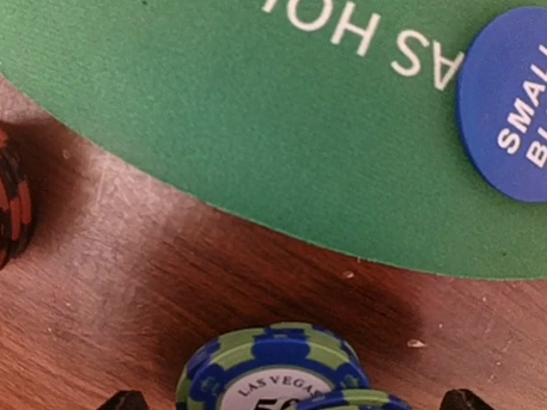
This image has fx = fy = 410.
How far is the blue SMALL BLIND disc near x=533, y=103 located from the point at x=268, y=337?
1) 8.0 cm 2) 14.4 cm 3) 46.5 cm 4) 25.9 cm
1

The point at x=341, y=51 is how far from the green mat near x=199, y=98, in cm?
3.2 cm

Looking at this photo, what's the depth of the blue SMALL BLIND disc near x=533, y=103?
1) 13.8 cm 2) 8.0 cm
2

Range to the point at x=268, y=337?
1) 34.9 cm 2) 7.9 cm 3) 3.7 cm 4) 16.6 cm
2

